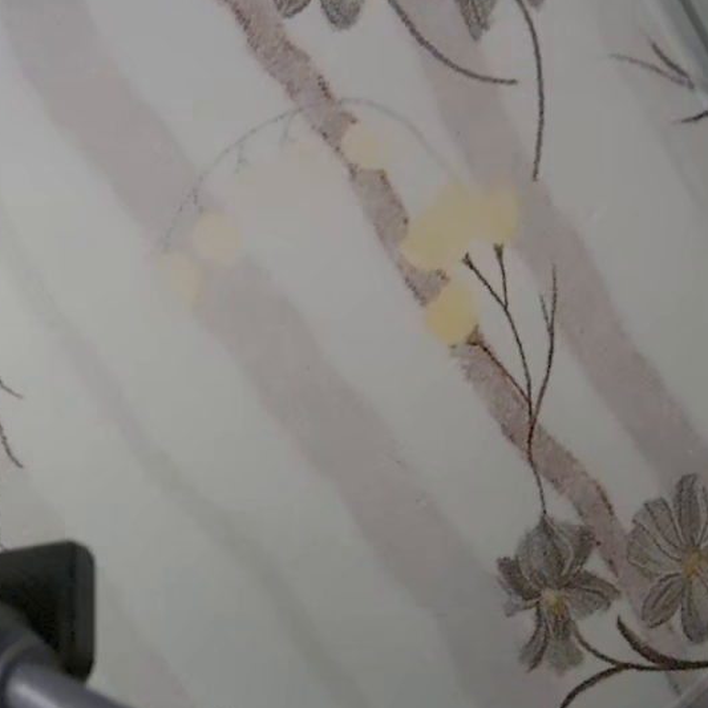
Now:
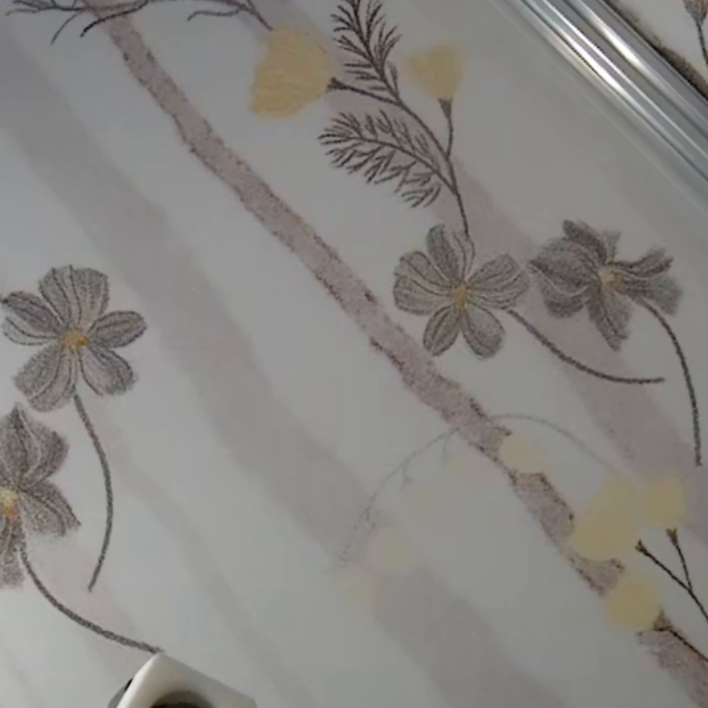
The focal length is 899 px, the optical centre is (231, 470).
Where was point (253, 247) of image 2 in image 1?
out of view
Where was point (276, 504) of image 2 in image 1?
[95, 171]
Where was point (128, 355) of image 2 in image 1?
out of view
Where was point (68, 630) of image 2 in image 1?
out of view
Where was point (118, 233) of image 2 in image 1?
out of view
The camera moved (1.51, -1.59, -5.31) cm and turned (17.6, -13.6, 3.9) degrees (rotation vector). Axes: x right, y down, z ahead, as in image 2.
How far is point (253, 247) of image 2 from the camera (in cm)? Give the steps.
In image 1: out of view, so can't triangulate
Depth by eye ≈ 68.8 cm
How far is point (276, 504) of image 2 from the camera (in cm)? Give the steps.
In image 1: (95, 171)
Lens distortion: small, but non-square pixels can throw off triangulation
Depth by eye ≈ 64.2 cm
